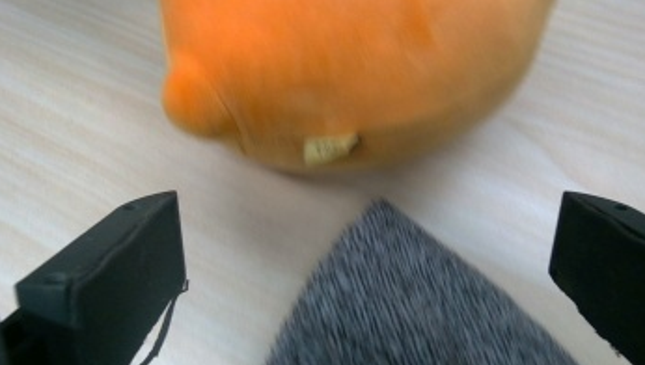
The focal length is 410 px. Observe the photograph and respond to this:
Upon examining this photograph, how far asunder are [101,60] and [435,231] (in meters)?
0.196

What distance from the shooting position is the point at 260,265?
174 millimetres

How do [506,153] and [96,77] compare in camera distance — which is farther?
[96,77]

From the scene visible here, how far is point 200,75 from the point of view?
0.393 feet

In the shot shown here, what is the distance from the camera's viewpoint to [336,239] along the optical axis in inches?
6.97

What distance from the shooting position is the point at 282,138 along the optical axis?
0.427ft

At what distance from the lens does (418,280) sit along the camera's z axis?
5.89 inches

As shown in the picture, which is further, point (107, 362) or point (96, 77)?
point (96, 77)

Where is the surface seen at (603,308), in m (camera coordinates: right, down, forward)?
(0.056, 0.025, 0.078)

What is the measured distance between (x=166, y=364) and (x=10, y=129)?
0.145 m

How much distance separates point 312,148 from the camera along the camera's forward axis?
13.0 cm

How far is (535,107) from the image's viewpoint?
0.200m

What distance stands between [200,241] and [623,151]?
20.2 cm

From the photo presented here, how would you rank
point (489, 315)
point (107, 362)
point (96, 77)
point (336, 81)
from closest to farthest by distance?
1. point (107, 362)
2. point (336, 81)
3. point (489, 315)
4. point (96, 77)

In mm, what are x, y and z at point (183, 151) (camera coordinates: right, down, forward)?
(-67, -15, 197)

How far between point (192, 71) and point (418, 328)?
0.372 ft

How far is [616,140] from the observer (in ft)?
0.627

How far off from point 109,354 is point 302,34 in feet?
0.296

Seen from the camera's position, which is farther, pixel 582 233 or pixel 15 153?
pixel 15 153

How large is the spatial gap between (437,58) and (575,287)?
71mm

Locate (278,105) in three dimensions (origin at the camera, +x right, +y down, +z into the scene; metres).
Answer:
(-0.013, -0.023, 0.121)

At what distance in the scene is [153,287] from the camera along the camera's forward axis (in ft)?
0.262

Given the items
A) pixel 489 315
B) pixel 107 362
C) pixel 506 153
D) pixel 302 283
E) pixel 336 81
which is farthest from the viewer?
pixel 506 153
